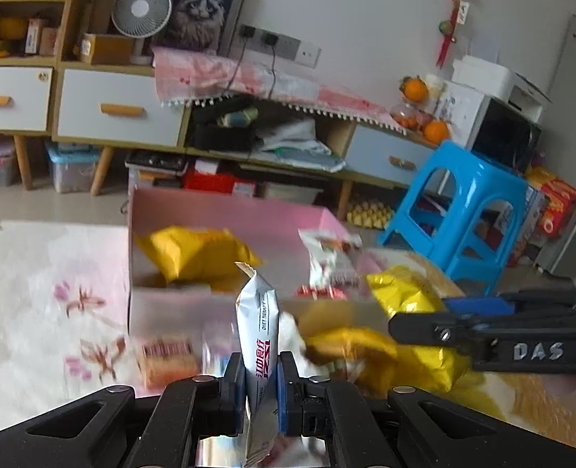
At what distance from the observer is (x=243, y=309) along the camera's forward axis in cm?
13.9

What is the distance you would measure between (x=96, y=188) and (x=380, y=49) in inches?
46.45

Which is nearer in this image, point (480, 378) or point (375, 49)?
point (480, 378)

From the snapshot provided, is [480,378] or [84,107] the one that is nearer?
[480,378]

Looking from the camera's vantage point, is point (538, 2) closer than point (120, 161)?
No

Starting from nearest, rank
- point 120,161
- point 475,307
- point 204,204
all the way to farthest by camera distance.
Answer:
point 475,307 < point 204,204 < point 120,161

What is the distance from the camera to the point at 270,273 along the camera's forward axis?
0.43 m

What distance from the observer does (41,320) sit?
0.27 metres

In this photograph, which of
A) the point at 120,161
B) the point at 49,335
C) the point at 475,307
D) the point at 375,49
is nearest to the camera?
the point at 475,307

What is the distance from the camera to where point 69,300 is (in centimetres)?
29.8

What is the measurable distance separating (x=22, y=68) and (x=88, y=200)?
461mm

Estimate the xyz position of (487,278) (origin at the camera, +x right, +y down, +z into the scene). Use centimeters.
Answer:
(69.3, 14.0, 123.1)

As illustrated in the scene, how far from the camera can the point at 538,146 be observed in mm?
1677

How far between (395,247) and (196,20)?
3.538 ft

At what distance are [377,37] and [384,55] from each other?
0.278ft

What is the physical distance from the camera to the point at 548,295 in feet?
0.68

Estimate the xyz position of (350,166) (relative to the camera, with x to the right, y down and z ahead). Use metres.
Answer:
(0.219, -0.237, 1.343)

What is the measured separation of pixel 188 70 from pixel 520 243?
1.62 m

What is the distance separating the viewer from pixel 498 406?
332 mm

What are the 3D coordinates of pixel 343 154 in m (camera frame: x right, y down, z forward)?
(0.190, -0.273, 1.312)

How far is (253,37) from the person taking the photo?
124.8 centimetres

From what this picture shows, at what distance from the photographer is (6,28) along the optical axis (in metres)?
0.84

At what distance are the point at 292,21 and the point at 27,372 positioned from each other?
1.39 m
